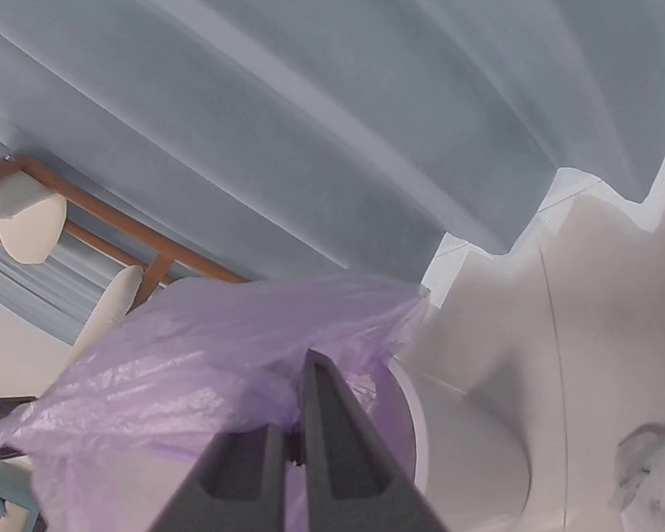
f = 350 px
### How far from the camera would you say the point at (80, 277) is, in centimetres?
92.2 centimetres

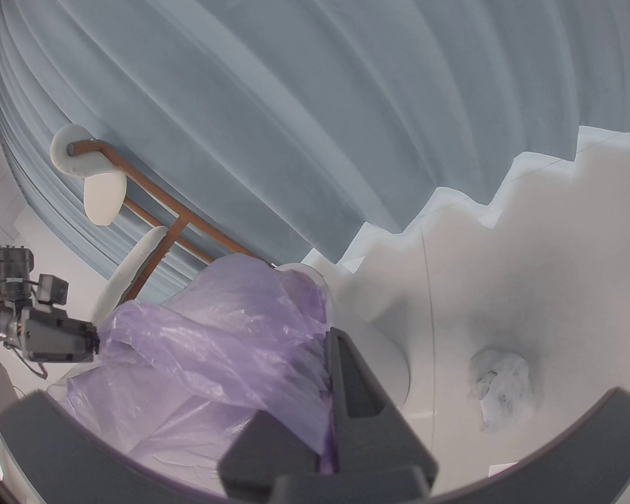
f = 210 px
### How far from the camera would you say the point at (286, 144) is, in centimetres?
38.8 centimetres

